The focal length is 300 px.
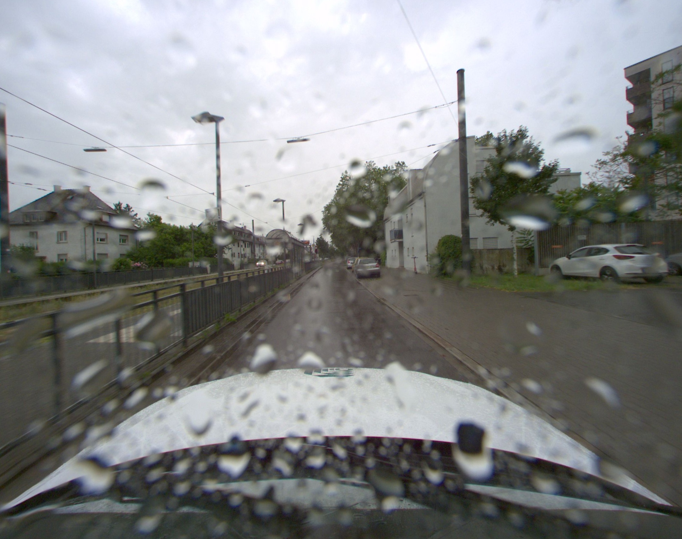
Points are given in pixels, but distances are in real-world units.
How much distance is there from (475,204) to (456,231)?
7.86 metres

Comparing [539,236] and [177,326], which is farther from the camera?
[539,236]

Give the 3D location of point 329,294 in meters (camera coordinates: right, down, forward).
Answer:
(-0.51, 1.06, 12.96)

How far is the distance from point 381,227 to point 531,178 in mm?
33977

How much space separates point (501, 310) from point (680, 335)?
3007 mm

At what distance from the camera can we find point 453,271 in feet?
55.6

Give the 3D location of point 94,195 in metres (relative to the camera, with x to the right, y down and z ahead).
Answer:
(-36.23, -10.62, 41.19)

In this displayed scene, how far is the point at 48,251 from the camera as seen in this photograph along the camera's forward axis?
116 ft

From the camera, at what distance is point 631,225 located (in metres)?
15.4

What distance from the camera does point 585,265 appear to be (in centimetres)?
1262

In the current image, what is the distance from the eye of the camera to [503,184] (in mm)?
12595

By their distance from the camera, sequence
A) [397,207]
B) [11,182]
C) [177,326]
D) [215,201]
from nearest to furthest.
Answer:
[177,326] < [215,201] < [11,182] < [397,207]

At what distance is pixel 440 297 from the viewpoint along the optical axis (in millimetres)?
10586

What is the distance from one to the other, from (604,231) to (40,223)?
5424 cm

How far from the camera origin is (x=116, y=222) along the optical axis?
4210cm

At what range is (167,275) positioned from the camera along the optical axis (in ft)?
77.5

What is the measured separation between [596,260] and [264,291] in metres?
12.7

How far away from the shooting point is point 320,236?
7307cm

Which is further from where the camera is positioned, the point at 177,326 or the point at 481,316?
the point at 481,316

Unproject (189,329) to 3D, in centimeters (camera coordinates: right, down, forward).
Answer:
(-239, 93, 460)

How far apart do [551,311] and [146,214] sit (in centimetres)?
5341

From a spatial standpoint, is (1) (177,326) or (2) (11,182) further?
(2) (11,182)

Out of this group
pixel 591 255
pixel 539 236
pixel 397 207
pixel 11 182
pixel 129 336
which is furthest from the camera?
pixel 397 207
